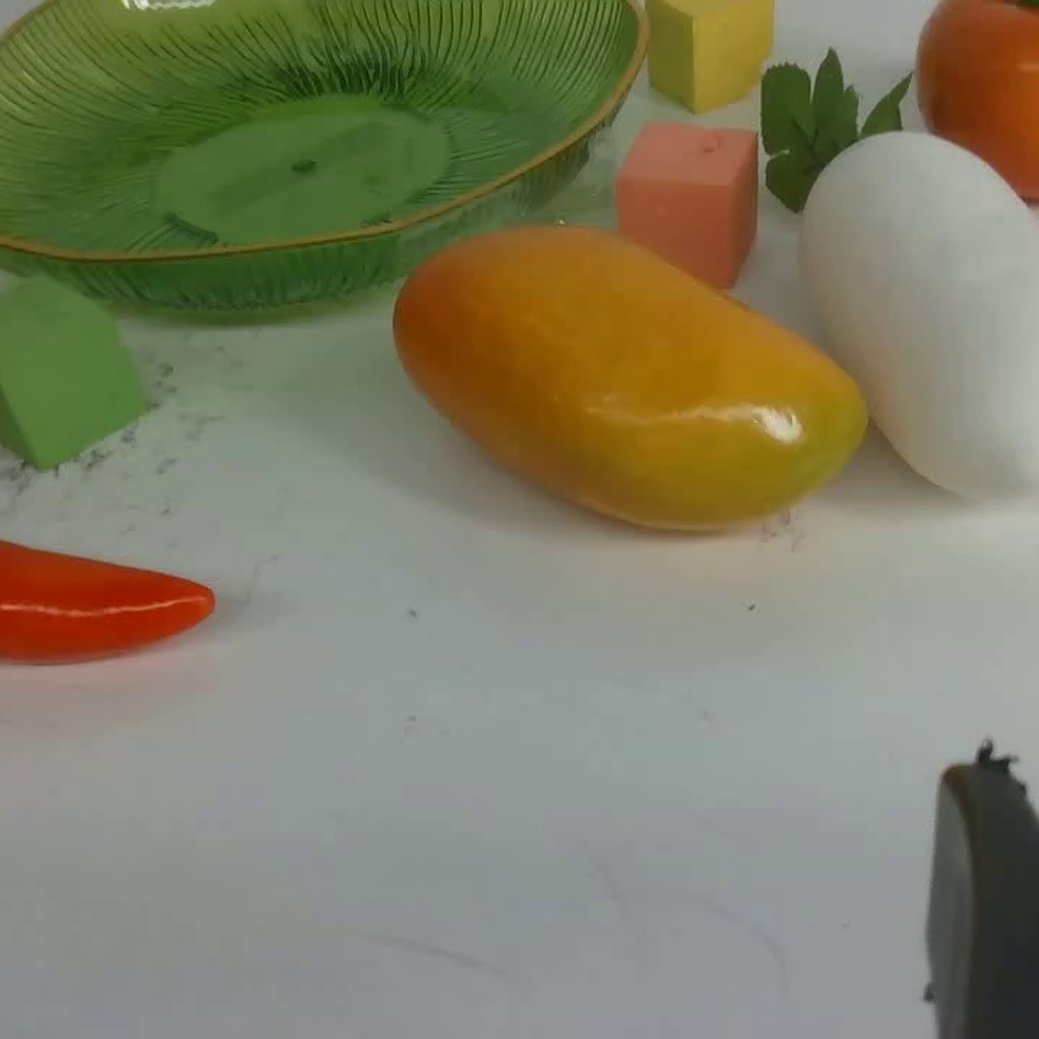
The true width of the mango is 2.4 inches.
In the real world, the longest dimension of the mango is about 4.4 inches.
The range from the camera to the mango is 11.3 inches.
